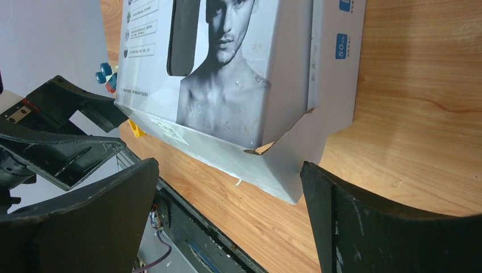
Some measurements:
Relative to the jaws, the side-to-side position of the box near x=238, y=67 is 0.6cm right.
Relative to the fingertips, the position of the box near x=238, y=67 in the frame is higher.
